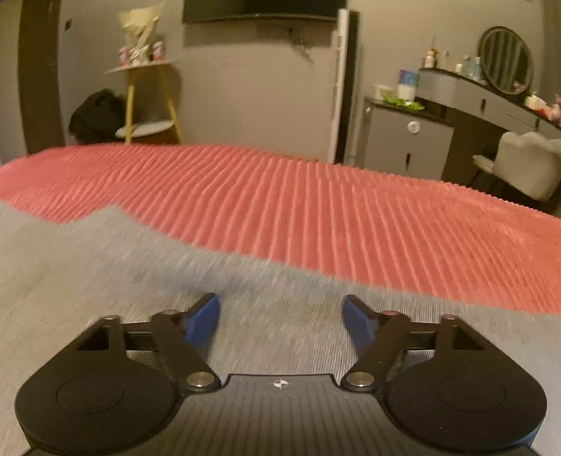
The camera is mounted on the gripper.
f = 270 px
The range from the camera to the spot at pixel (334, 366) is 0.099 m.
In this image, the depth of the spot at pixel (212, 284) is roughly 0.148 m.
Of the spot at pixel (124, 108) and the spot at pixel (460, 219), the one nearer the lens is the spot at pixel (460, 219).
The spot at pixel (288, 52) has a depth from the camera of 1.450 m.
In camera coordinates, the spot at pixel (323, 61) has a depth of 1.452 m.
The distance from the camera to the spot at pixel (124, 300) comes out to 0.133 m.
The distance separating the spot at pixel (460, 219) and the spot at pixel (334, 366) is roughly 0.267 m.
